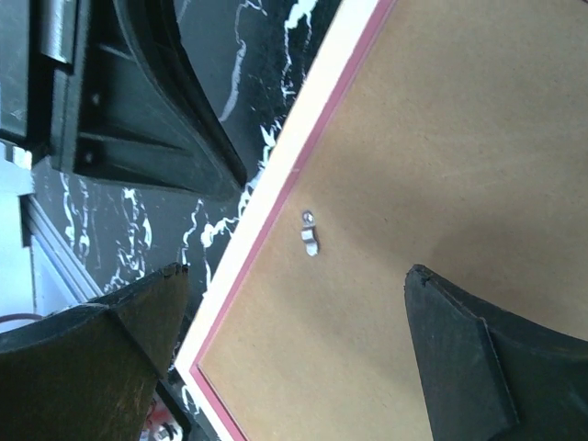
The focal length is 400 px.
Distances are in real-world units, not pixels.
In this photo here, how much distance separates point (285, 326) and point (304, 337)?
0.049 feet

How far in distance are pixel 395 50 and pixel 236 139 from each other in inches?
4.61

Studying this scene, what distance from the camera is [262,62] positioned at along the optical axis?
212 millimetres

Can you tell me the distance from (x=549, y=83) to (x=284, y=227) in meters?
0.14

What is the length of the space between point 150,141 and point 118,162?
0.02 m

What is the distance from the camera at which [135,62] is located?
16.8 centimetres

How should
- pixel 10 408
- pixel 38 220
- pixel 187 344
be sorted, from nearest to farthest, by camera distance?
pixel 10 408 → pixel 187 344 → pixel 38 220

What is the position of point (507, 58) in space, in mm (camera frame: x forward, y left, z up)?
(124, -69, 52)

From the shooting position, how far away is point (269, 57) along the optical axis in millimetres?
208

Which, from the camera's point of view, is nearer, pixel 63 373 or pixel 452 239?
pixel 63 373

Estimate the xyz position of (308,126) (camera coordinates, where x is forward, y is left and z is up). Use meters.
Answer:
(0.183, -0.007, 0.043)

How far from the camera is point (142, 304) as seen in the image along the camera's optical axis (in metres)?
0.11

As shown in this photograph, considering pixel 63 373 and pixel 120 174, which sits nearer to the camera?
pixel 63 373

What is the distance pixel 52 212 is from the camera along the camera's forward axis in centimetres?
50.8

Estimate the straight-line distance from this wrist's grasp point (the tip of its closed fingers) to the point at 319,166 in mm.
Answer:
61

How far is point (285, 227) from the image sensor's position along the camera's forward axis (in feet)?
0.70

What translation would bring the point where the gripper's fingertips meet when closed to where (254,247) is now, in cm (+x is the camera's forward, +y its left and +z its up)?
(8.0, 2.2, 0.4)

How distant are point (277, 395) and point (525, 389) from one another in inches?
8.29

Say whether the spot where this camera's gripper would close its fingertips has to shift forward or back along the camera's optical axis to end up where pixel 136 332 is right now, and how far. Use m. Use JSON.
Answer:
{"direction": "back", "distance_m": 0.043}

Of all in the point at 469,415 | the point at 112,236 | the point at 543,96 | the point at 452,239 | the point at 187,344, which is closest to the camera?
the point at 469,415

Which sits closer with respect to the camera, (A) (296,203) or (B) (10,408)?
(B) (10,408)

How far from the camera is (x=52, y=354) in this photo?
7.3cm

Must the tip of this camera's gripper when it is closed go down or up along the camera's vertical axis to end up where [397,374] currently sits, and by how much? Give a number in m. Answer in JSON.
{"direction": "down", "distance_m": 0.053}

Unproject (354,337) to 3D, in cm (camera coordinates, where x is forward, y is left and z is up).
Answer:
(19.7, -3.0, -5.9)

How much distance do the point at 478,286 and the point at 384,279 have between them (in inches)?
1.66

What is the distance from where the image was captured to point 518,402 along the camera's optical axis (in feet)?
0.21

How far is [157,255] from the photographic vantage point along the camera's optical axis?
1.118 feet
